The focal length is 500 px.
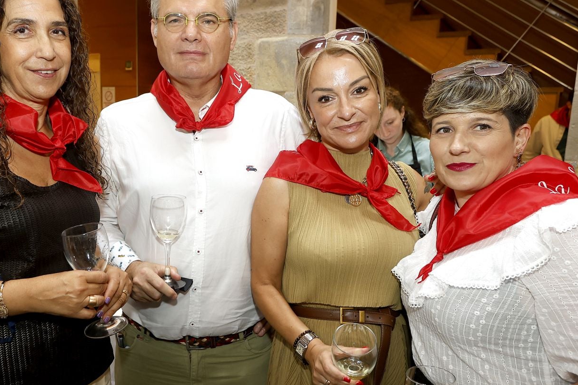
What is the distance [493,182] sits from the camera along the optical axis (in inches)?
54.6

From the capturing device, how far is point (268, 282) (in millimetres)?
1667

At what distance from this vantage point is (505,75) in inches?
53.3

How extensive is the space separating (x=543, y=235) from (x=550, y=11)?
5774mm

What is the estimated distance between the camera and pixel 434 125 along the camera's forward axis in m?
1.41

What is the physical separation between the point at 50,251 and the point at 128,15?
26.3 feet

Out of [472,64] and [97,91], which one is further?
[97,91]

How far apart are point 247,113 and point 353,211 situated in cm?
55

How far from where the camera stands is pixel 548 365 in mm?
1257

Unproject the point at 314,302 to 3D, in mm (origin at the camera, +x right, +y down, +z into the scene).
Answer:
(79, 363, 1662)

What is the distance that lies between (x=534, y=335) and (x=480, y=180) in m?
0.39

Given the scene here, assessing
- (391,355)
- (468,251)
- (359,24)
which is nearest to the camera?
(468,251)

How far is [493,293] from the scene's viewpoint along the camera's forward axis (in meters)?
1.26

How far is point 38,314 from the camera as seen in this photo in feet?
4.19

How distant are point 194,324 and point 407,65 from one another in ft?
25.3

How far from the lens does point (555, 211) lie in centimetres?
123

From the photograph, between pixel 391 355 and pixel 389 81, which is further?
pixel 389 81

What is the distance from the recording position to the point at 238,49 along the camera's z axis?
3.45 m

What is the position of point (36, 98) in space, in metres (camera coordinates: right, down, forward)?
(-0.71, -0.27, 1.33)

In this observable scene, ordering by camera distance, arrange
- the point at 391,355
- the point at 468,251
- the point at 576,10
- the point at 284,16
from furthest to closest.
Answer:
the point at 576,10, the point at 284,16, the point at 391,355, the point at 468,251

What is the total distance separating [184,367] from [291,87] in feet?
6.81

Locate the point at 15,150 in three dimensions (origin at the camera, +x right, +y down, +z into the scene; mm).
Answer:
(-740, -114, 1272)
